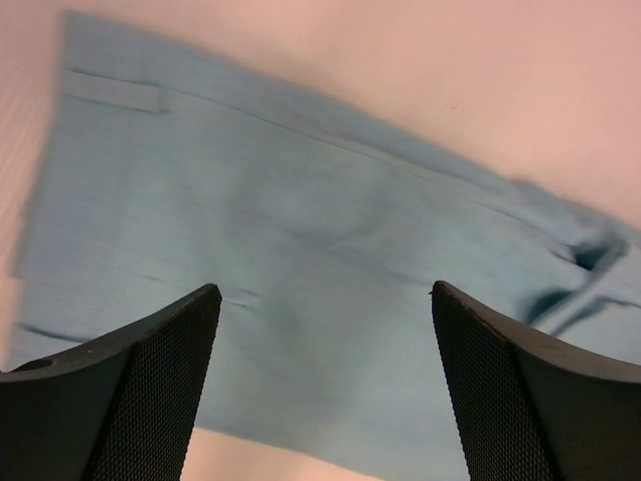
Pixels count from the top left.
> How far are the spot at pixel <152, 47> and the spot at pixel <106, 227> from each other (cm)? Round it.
roughly 11 cm
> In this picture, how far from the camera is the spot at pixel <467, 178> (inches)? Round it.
Depth: 11 in.
